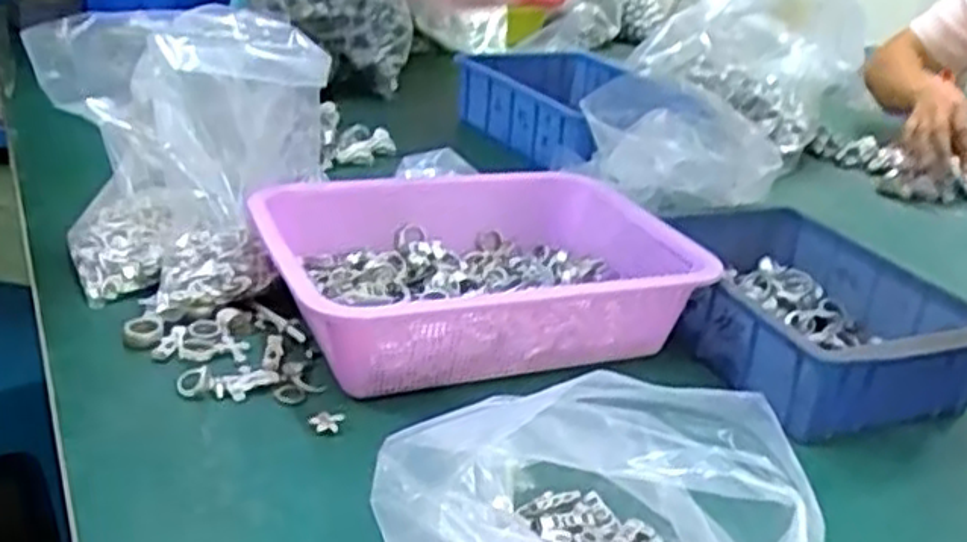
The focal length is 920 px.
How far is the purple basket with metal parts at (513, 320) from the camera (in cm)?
69.6
